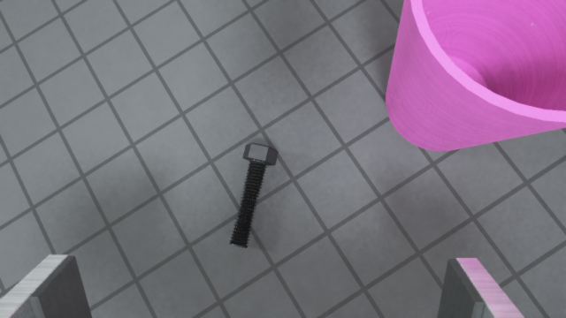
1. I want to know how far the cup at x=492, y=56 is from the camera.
17.9 cm.
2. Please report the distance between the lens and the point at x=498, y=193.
18.4 cm.
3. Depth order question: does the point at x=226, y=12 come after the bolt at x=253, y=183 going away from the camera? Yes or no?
Yes.
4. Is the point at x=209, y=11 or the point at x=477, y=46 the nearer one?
The point at x=477, y=46.
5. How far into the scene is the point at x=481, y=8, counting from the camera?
16.0 cm.
